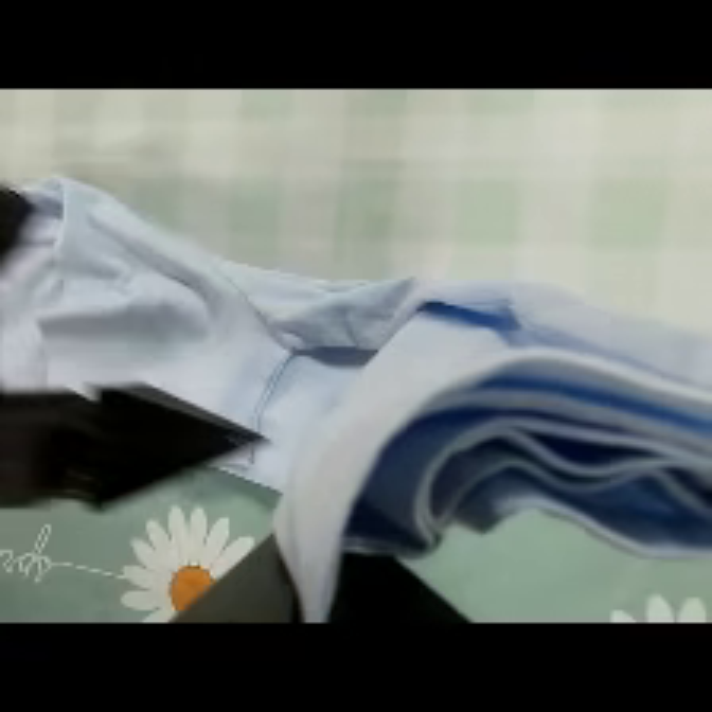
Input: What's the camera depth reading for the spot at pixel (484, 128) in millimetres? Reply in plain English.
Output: About 450 millimeters from the camera.
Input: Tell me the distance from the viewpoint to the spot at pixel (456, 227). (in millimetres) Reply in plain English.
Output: The spot at pixel (456, 227) sits about 455 millimeters away.
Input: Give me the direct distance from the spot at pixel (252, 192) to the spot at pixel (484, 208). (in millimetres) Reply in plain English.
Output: They're about 159 millimeters apart.
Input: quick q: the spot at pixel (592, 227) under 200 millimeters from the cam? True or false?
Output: false
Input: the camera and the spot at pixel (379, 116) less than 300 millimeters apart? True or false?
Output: false
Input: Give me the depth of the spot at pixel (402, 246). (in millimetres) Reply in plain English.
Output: Roughly 467 millimeters from the viewpoint.
